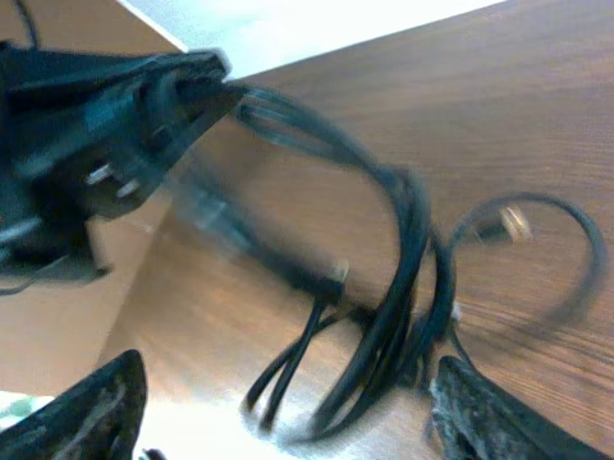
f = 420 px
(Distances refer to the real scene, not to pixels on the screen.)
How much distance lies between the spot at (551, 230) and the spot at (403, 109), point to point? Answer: 10.7in
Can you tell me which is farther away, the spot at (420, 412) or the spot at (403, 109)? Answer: the spot at (403, 109)
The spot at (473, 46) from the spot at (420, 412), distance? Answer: 17.4in
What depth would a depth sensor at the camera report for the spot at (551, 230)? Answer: 14.9in
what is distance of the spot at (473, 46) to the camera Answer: 20.9in
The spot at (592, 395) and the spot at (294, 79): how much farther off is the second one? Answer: 19.8in
